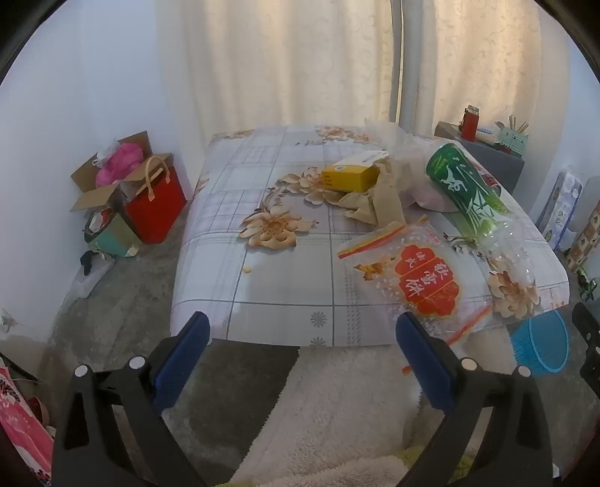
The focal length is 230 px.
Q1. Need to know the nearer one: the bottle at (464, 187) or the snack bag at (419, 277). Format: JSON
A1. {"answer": "snack bag"}

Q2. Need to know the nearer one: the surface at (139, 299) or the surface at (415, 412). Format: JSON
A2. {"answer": "surface at (415, 412)"}

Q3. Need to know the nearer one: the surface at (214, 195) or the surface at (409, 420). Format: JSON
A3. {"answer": "surface at (409, 420)"}

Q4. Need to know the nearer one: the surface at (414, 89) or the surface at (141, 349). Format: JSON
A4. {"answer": "surface at (141, 349)"}

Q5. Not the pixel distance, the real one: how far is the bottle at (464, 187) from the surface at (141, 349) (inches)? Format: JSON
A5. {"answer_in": 38.2}

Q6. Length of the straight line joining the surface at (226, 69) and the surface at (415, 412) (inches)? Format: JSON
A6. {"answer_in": 51.4}

